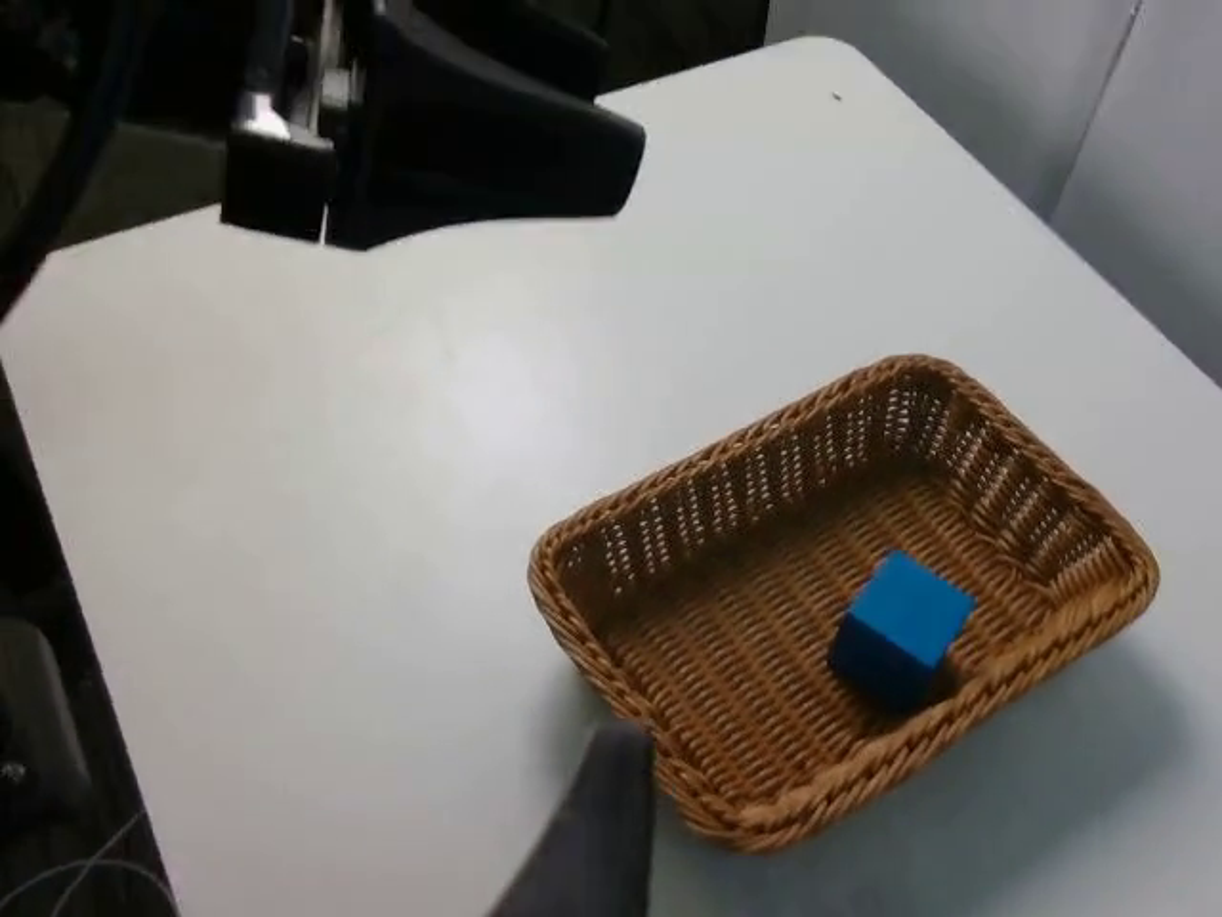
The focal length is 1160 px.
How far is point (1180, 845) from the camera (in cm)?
59.3
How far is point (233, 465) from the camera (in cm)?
69.4
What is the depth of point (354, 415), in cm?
72.2
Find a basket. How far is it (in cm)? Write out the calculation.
Position in the image: (631, 572)
Edges: (740, 430), (953, 740)
Size in pixels = sqrt((953 - 740)**2 + (740 - 430)**2) = 376 px
True size ~ 20.2 cm
Depth = focal length * true size / size in pixels = 1160 * 20.2 / 376 = 62.3 cm
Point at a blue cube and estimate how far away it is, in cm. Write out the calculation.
Position in the image: (902, 623)
Edges: (864, 693), (939, 573)
Size in pixels = sqrt((939 - 864)**2 + (693 - 573)**2) = 142 px
True size ~ 7.4 cm
Depth = focal length * true size / size in pixels = 1160 * 7.4 / 142 = 60.5 cm
